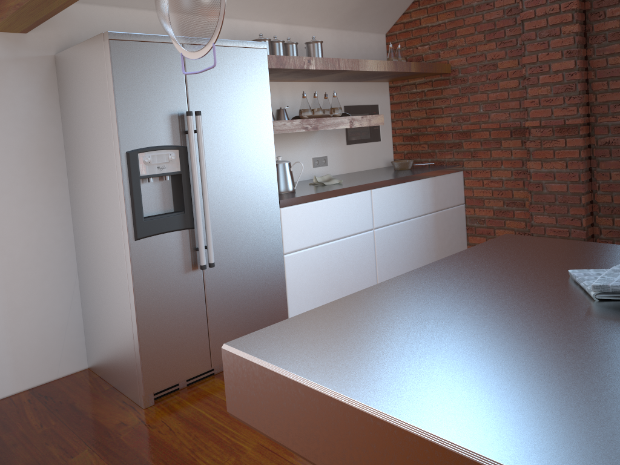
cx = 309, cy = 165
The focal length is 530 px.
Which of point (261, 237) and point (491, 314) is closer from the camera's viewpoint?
point (491, 314)

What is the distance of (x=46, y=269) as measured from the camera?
2.89 meters

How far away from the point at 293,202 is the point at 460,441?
2567 mm

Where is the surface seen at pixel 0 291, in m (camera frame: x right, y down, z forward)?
(-1.59, 0.65, 2.74)

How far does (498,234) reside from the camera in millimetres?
4248

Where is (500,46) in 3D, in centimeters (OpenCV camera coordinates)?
(146, -91, 408)

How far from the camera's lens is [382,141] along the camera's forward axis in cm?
483

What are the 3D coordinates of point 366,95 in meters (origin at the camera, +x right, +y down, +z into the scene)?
(0.50, -0.62, 4.68)

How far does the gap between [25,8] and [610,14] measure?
11.3 ft

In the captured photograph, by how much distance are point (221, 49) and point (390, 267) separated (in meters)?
1.94

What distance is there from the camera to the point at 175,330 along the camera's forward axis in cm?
262

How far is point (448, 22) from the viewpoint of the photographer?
14.4 feet

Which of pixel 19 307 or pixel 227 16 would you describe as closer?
pixel 19 307

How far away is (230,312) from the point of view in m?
2.84

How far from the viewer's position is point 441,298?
1078mm

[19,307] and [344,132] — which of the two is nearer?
[19,307]

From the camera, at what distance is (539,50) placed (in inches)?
147

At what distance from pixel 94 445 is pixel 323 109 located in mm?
2489

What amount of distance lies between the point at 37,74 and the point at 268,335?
8.17ft

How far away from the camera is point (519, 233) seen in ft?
13.5

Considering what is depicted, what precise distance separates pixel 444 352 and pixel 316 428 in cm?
23

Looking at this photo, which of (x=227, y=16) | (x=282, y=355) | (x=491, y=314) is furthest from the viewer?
(x=227, y=16)

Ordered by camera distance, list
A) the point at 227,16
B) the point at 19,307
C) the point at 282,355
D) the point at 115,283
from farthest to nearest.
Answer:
the point at 227,16, the point at 19,307, the point at 115,283, the point at 282,355
